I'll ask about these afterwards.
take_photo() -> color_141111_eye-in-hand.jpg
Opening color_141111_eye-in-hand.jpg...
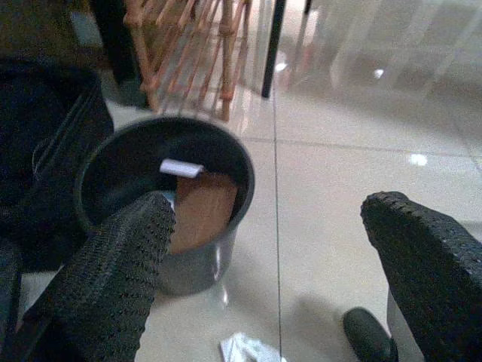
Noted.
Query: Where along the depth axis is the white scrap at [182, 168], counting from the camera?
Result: 21.3 inches
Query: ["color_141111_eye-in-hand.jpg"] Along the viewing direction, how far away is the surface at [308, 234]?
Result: 27.1 inches
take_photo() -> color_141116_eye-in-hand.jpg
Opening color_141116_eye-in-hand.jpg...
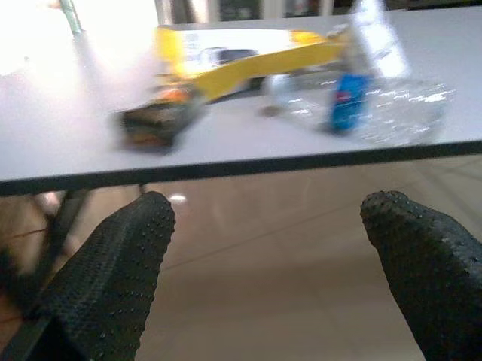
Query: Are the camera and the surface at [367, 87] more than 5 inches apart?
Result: yes
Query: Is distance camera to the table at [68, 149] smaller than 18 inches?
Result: yes
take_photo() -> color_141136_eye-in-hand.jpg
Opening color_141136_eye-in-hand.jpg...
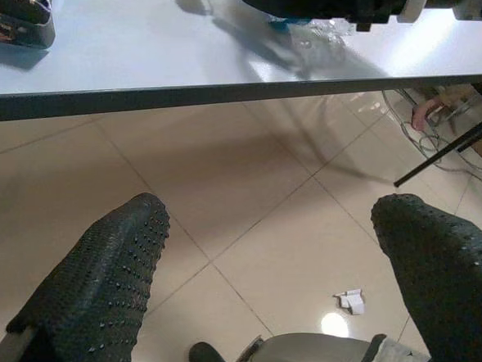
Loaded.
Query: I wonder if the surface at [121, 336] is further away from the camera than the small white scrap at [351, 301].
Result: no
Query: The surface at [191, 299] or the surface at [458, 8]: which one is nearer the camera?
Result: the surface at [458, 8]
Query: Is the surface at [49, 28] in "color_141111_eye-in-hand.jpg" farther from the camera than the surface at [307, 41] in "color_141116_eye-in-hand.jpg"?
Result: yes
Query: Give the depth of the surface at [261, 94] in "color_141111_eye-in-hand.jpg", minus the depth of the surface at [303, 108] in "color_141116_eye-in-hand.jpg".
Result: 23.8 inches
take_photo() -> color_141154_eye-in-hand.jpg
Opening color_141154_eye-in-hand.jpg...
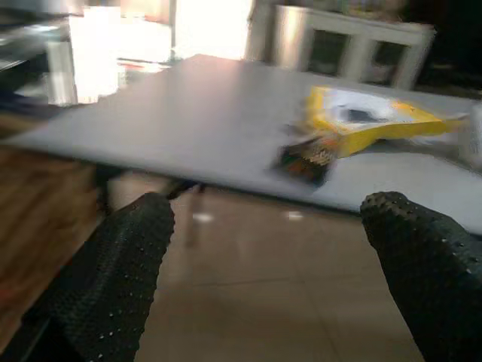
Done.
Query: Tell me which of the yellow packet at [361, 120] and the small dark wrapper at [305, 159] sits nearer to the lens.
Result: the small dark wrapper
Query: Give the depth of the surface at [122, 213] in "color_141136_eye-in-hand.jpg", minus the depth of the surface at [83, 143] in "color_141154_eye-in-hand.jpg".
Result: -8.7 inches
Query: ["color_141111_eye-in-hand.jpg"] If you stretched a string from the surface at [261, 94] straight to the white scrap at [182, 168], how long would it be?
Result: 19.0 inches
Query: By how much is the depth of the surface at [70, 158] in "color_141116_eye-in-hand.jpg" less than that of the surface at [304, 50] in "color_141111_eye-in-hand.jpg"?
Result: 32.2 inches
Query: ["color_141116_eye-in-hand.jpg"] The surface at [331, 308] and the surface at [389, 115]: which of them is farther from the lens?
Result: the surface at [331, 308]
